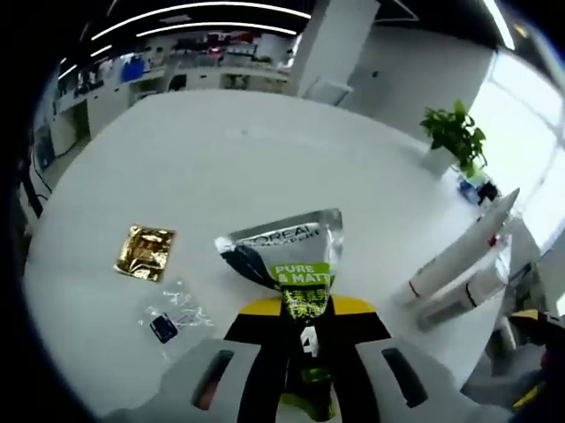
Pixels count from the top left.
In terms of distance from the camera, does the gold foil packet located at <146, 253> exceed the round white table located at <221, 159>? Answer yes or no.
no

Could you estimate how far the spot at pixel <432, 229> is from the camera in centimeters? No need to be exact.
33 centimetres

Which one is deeper in the image, the spot at pixel <380, 77> or the spot at pixel <296, 184>?
the spot at pixel <380, 77>

Can you measure the gold foil packet located at <146, 253> to the round white table located at <221, 159> in centimeters? No need to be exact.
20 centimetres

Tell me if the spot at pixel <268, 103> is beyond 100 centimetres from the camera. Answer yes or no.
no

From where the camera sits, does the spot at pixel <426, 256> lie nearer than the spot at pixel <219, 124>? Answer yes or no.
yes

What's the distance from my viewpoint to the spot at pixel <372, 251> in centimeters? No need to be exact.
24 centimetres

